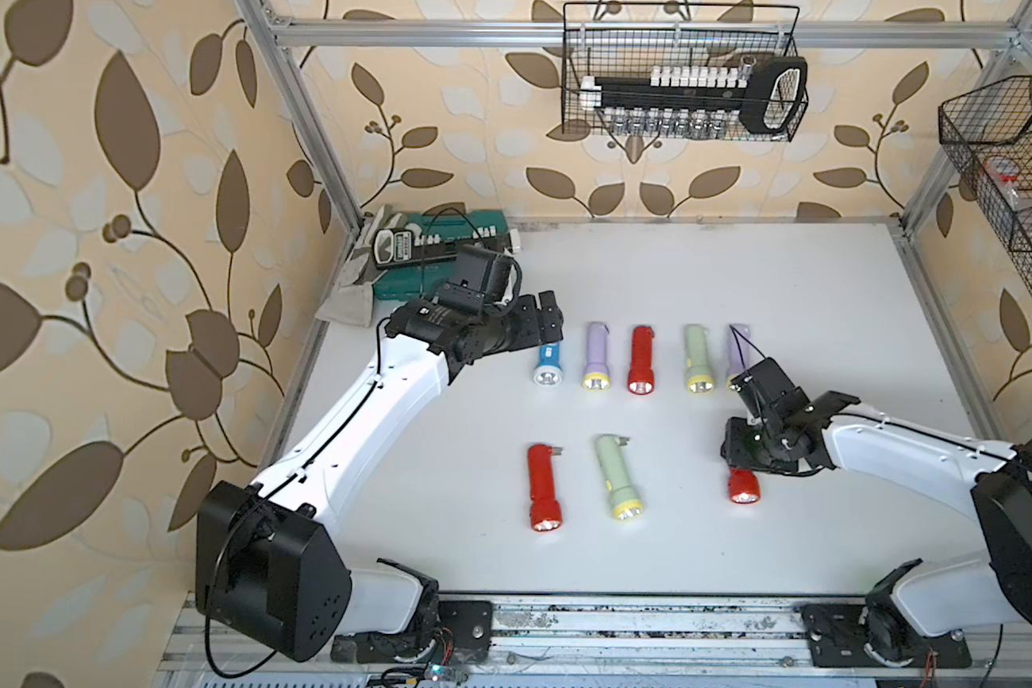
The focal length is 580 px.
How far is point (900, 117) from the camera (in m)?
1.064
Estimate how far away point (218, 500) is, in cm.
42.4
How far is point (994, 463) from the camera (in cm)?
48.1
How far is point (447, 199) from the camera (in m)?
1.229
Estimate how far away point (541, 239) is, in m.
1.223
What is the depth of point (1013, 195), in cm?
73.8
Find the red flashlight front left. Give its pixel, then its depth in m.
(546, 512), 0.834 m
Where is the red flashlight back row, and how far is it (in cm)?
(641, 380), 96.4 cm
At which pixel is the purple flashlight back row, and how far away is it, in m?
(595, 378), 0.964 m
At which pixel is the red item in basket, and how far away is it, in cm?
(1005, 172), 81.6 cm
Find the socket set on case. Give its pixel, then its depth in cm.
(388, 248), 109.9 cm
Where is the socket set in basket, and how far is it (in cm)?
(768, 94), 84.8 cm
